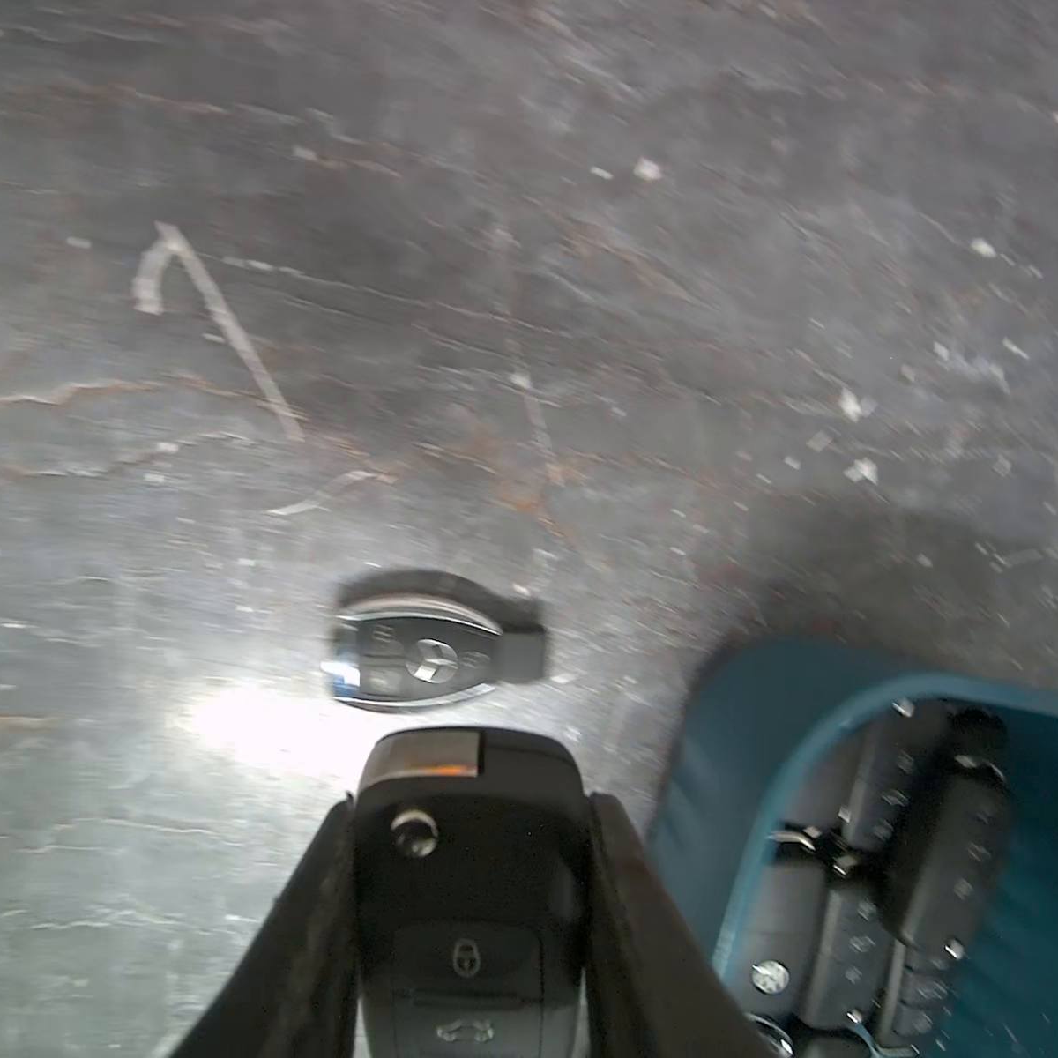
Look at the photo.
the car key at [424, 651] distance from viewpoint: 19.1 cm
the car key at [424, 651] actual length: 7.0 cm
